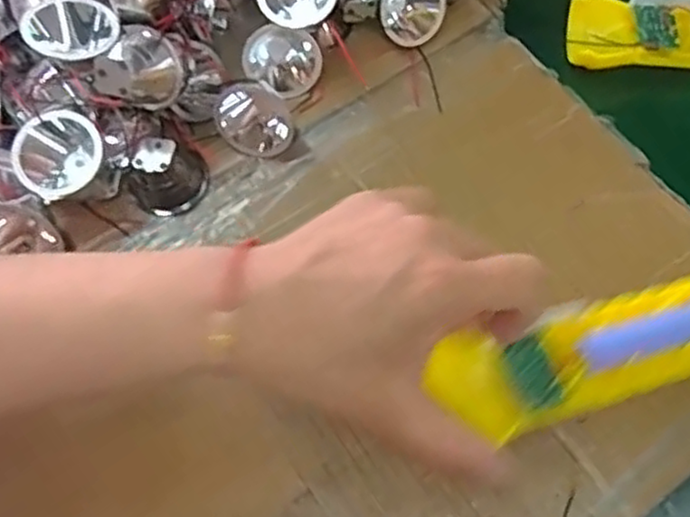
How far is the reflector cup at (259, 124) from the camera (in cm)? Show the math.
Endpoints: (213, 119), (292, 119)
Actual size ≈ 4.5 cm
Size in pixels = 292 − 213 = 79 px
Focal length ≈ 690 px
Distance from the camera = focal length × actual size ÷ size in pixels = 690 × 4.5 ÷ 79 = 39.3 cm
